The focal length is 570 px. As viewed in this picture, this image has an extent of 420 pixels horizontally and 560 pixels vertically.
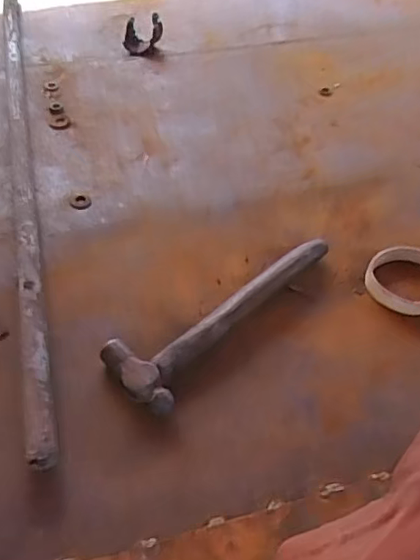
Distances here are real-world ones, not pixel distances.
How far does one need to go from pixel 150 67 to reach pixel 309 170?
1.132ft

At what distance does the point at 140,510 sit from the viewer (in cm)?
45.3

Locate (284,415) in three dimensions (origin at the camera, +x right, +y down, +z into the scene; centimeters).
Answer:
(6.7, 12.2, 51.4)

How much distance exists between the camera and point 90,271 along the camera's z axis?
0.625 metres

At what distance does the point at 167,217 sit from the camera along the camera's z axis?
697 millimetres

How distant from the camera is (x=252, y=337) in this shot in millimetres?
566

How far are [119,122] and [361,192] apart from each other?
35.8 cm

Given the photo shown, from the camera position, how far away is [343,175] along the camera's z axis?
0.775 meters

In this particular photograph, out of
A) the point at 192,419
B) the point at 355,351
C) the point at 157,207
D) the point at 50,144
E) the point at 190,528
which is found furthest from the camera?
the point at 50,144

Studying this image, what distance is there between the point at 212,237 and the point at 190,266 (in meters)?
0.055

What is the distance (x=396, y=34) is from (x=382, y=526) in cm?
102.7

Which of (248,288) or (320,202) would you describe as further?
(320,202)

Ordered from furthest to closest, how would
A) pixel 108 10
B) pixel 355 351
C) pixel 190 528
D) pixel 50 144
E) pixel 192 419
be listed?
pixel 108 10, pixel 50 144, pixel 355 351, pixel 192 419, pixel 190 528

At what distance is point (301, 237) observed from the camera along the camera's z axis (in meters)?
0.688

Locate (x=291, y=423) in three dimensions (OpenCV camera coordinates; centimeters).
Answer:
(7.2, 12.8, 50.8)

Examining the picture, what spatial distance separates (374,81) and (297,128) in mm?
205

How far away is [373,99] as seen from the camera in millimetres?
912

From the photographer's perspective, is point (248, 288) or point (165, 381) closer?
point (165, 381)

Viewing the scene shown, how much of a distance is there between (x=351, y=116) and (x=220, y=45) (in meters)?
0.293

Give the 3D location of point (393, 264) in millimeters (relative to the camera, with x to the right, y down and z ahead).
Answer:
(211, -18, 667)

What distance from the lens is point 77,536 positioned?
43.2 centimetres

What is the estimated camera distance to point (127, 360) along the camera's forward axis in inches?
20.56

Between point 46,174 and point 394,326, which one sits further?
point 46,174
